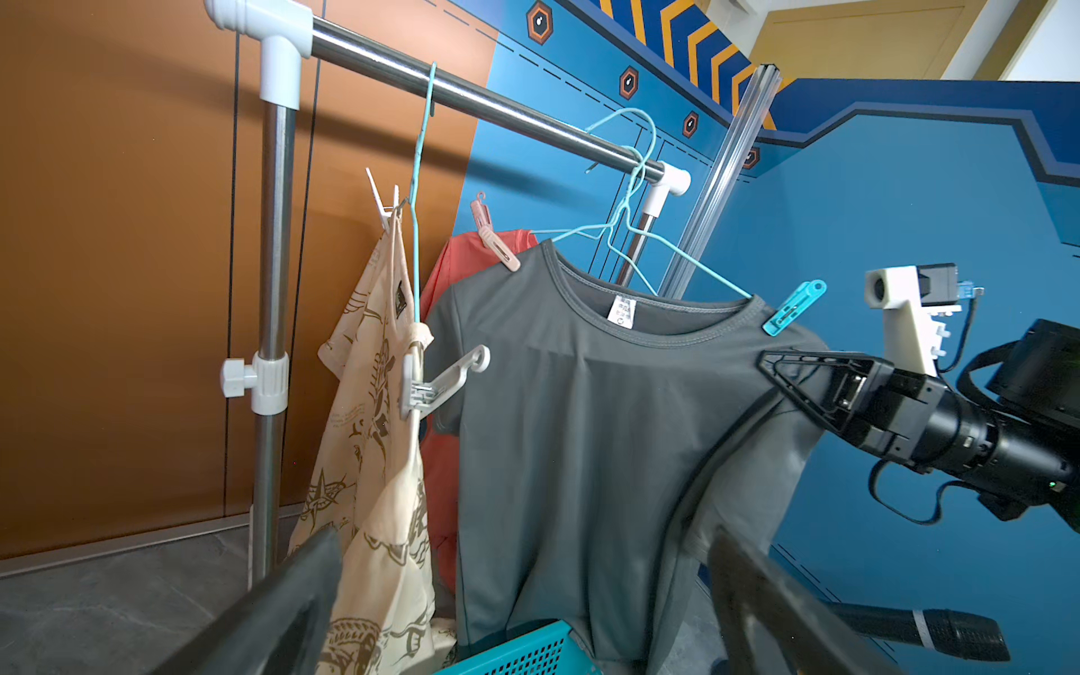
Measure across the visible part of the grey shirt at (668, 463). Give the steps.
Real span ≈ 33.0 cm
Opposite edges: (460, 441), (797, 478)
Span in pixels = √((797 - 460)² + (478 - 441)²) = 339 px
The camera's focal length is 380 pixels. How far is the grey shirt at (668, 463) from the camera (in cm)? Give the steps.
Distance from the camera = focal length · real span / span in pixels = 380 · 33.0 / 339 = 37.0 cm
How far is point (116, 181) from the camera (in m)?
0.388
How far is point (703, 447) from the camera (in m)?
0.367
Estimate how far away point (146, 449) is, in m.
0.514
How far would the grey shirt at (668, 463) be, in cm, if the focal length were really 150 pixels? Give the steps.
Distance from the camera = focal length · real span / span in pixels = 150 · 33.0 / 339 = 14.6 cm
